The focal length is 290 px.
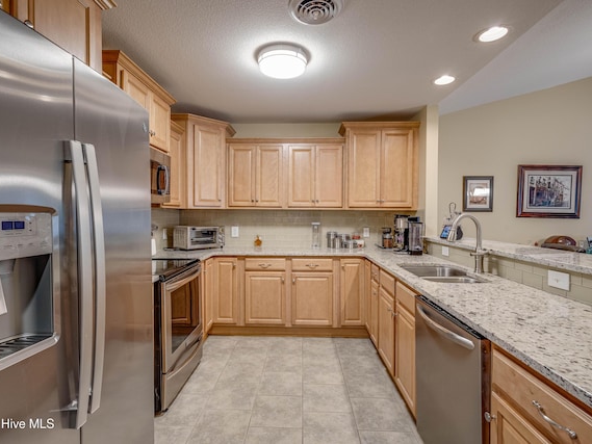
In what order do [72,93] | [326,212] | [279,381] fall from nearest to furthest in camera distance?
[72,93]
[279,381]
[326,212]

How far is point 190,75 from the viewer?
2364mm

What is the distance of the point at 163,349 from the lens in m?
1.87

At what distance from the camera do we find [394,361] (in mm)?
2137

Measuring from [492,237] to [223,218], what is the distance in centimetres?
409

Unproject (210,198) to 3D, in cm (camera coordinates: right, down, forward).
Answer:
(-97, -27, 324)

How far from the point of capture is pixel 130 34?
5.95 feet

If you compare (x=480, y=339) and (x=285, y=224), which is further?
(x=285, y=224)

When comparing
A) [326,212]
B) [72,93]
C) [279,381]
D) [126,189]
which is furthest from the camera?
[326,212]

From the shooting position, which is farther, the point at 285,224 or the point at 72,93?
the point at 285,224

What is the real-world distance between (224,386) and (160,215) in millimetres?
1897

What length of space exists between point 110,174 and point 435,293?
157 centimetres

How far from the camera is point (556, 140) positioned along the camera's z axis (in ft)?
14.4

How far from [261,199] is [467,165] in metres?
3.34

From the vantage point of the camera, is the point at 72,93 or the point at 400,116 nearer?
the point at 72,93

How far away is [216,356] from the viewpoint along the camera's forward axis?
2.69 m

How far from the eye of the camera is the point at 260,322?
3116 millimetres

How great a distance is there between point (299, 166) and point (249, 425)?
2531 millimetres

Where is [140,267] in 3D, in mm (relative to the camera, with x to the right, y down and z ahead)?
(-646, 191, 1179)

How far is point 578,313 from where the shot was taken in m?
1.21

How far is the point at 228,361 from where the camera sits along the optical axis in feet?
8.52

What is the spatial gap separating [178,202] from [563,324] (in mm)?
3015

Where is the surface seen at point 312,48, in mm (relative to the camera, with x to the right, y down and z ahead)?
(113, -1192, 1961)
